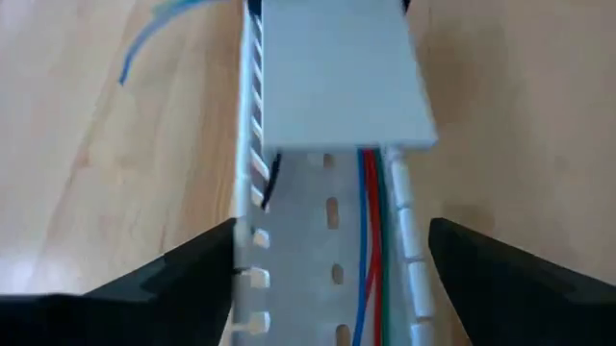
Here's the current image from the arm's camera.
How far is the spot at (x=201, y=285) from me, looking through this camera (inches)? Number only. 2.9
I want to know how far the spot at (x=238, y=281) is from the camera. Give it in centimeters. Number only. 9.3
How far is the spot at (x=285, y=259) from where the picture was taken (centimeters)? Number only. 14.8
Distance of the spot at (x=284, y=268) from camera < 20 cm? yes
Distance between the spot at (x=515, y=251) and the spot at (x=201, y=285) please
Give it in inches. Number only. 3.1
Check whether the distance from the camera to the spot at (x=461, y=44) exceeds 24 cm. no
